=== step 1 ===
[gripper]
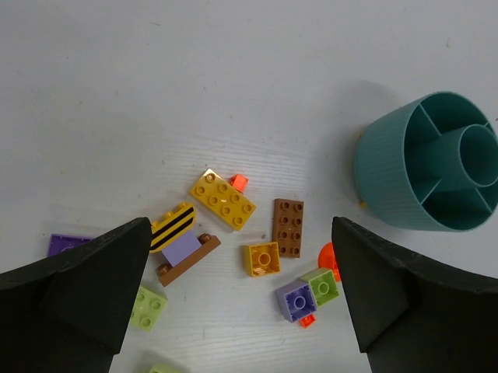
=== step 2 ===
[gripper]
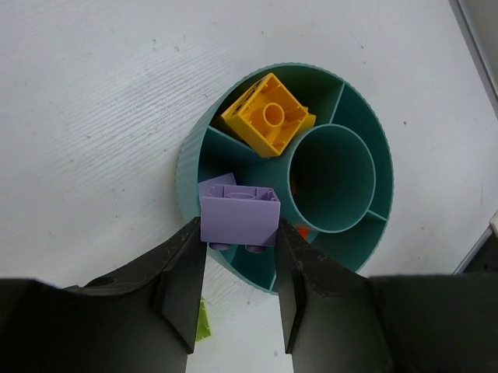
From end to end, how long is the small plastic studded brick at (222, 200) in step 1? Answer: Roughly 64 millimeters at its longest.
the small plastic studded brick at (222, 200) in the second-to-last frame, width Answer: That'd be about 33 millimeters.
